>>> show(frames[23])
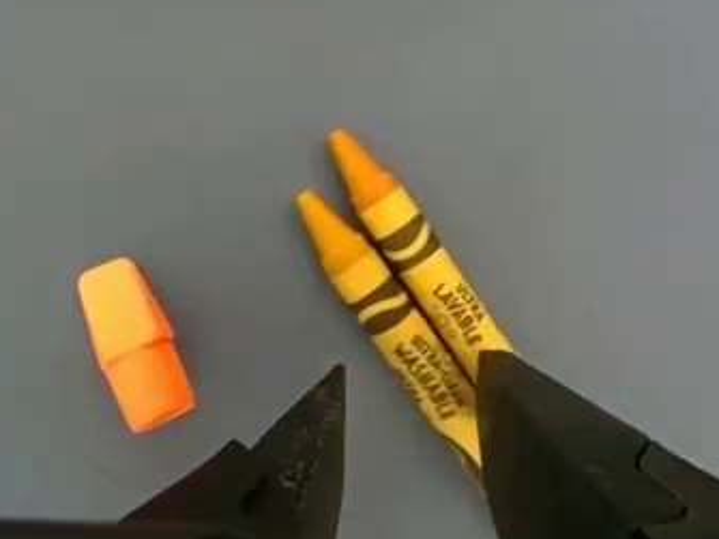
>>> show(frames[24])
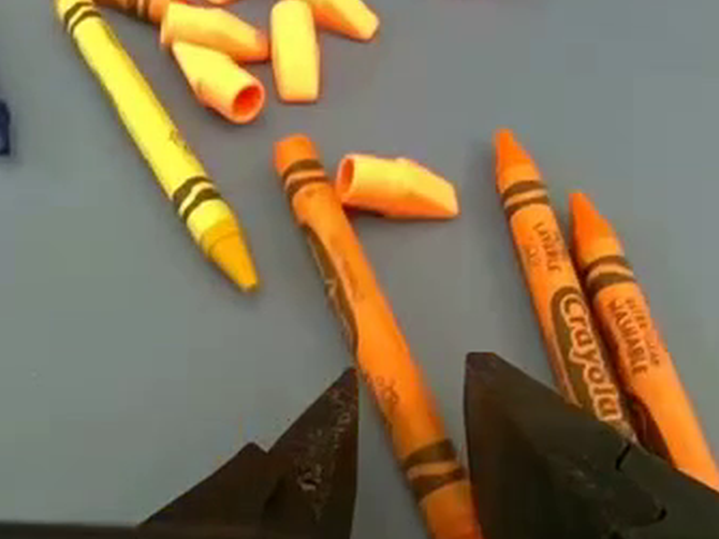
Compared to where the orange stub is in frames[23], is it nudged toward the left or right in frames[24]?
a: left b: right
b
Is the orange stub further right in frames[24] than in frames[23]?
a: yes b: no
a
